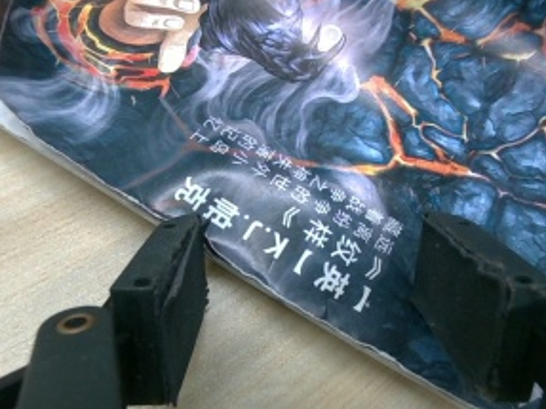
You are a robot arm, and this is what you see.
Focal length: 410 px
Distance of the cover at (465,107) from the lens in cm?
approximately 12.4 centimeters

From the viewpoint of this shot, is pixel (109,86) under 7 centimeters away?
nope

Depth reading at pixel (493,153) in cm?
approximately 11.7 centimeters

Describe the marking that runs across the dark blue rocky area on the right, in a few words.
Glowing orange, lava-like cracks

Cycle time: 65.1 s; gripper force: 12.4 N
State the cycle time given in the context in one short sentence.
The cycle time is 65.1 s.

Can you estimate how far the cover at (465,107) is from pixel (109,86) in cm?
approximately 10.1 centimeters

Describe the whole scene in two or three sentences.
A glossy printed item with dark blue fantasy artwork and white Chinese text lies on a pale wooden surface. Two black gripper fingers reach in from the lower part of the view, one on each side of the printed text. The artwork shows a pale hand, wisps of smoke and glowing orange cracks.

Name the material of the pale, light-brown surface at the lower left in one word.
Wood

